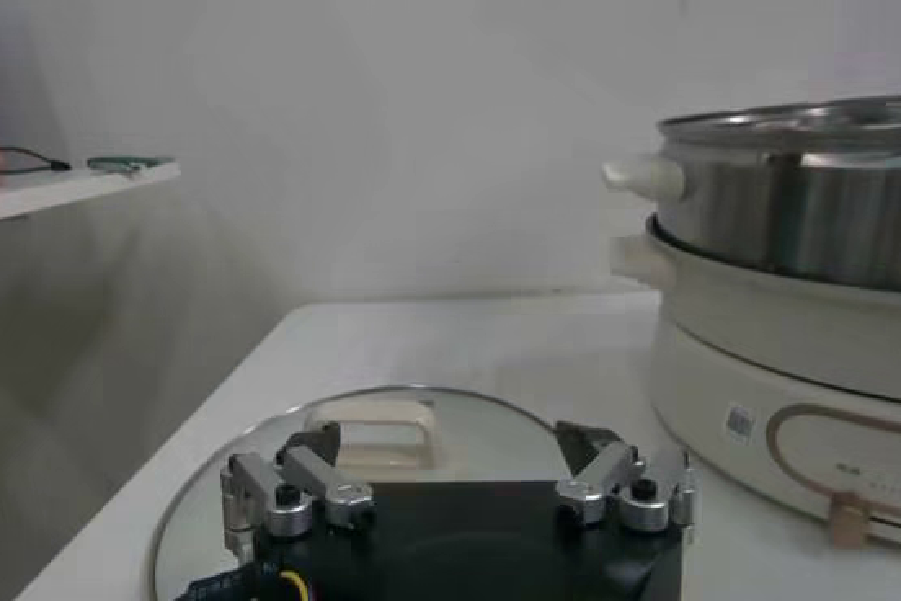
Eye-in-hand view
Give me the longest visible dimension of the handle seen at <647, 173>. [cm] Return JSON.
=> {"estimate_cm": 5.3}
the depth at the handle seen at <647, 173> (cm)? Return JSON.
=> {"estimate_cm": 34.1}
